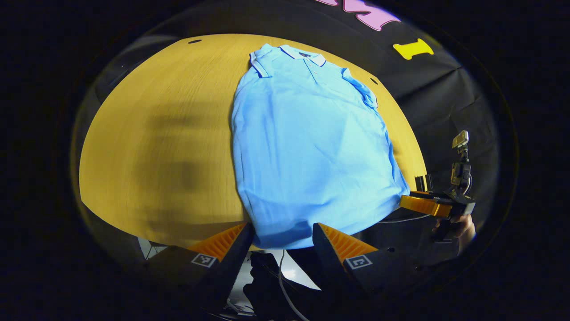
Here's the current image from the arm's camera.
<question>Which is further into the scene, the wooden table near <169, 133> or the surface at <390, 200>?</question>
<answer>I think the surface at <390, 200>.</answer>
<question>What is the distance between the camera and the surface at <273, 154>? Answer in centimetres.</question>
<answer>It's about 17.2 centimetres away.</answer>
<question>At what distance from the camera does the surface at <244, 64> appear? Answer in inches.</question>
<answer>Close to 8.9 inches.</answer>
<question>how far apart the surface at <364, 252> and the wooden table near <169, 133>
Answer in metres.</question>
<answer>Around 0.243 metres, point to point.</answer>
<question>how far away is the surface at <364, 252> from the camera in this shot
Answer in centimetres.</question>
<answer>Approximately 7.4 centimetres.</answer>
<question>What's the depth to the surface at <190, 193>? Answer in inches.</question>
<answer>4.9 inches, roughly.</answer>
